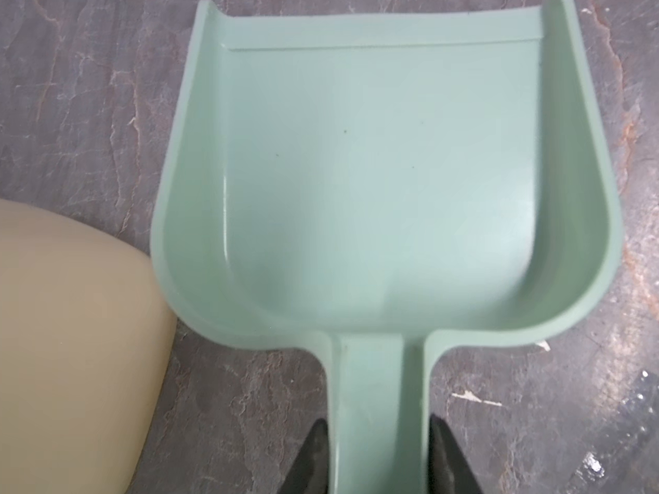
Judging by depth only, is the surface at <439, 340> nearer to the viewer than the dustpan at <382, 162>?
yes
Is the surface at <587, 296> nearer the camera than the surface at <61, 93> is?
yes
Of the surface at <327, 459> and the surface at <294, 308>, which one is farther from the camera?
The more distant is the surface at <294, 308>.
